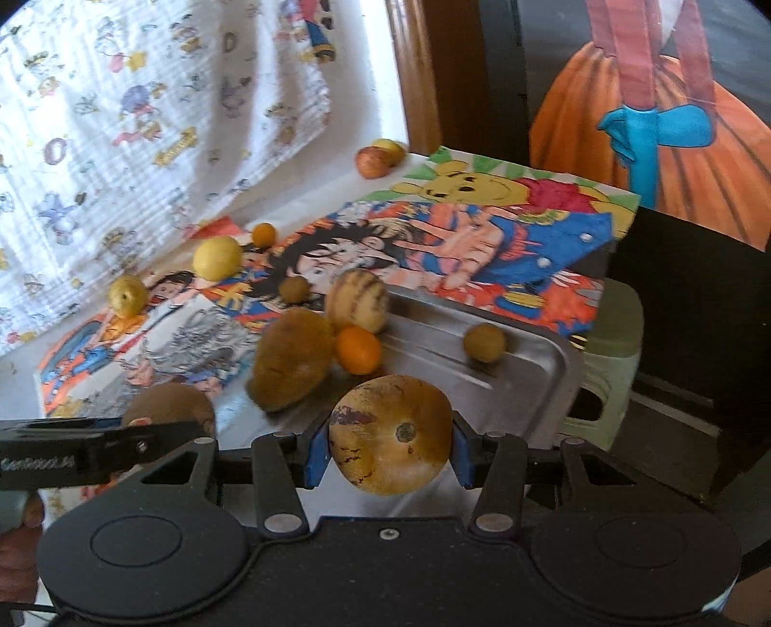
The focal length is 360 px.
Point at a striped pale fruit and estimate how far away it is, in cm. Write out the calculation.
Location: (356, 301)
Edges: (325, 296), (388, 303)
Apparent size = √((388 − 325)² + (303 − 296)²) = 63 px
Physical size ≈ 4.6 cm
Depth = focal length × physical size ÷ apparent size = 360 × 4.6 ÷ 63 = 26.3 cm
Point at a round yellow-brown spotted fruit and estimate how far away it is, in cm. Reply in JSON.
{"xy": [390, 431], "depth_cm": 11.1}
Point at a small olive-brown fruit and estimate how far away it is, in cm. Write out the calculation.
Location: (484, 342)
Edges: (465, 334), (505, 350)
Apparent size = √((505 − 465)² + (350 − 334)²) = 43 px
Physical size ≈ 2.8 cm
Depth = focal length × physical size ÷ apparent size = 360 × 2.8 ÷ 43 = 23.4 cm
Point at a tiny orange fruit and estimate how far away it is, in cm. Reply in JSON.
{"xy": [264, 235], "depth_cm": 42.4}
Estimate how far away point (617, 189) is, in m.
0.43
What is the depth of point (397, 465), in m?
0.11
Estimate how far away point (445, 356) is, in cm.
24.5
